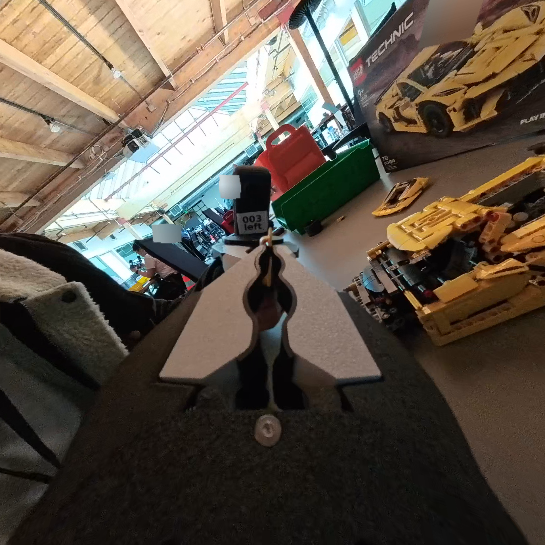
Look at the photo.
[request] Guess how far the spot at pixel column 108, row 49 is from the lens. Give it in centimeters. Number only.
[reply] 310.8
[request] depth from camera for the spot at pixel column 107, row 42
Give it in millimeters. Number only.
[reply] 3020
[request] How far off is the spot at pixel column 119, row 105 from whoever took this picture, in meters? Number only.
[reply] 4.114
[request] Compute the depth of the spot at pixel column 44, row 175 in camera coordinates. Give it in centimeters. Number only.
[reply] 423.5
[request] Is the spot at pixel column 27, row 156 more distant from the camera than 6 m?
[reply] No
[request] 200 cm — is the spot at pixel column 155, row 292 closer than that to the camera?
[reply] No
